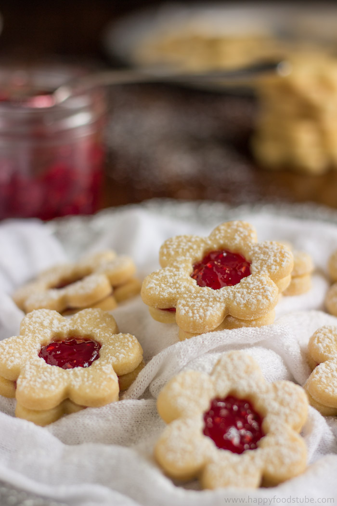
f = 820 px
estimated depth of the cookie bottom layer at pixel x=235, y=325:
30 centimetres
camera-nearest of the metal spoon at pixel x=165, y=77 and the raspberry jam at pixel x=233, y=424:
The raspberry jam
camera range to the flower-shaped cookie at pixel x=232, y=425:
27 centimetres
